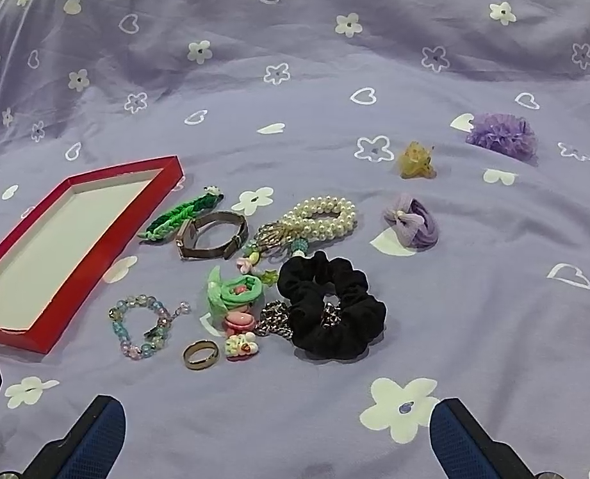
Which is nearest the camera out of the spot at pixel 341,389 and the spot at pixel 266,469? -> The spot at pixel 266,469
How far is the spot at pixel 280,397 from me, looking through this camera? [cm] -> 19.7 centimetres
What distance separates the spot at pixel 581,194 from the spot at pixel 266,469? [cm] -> 35.0 centimetres
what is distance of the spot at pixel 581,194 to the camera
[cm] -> 29.8 centimetres
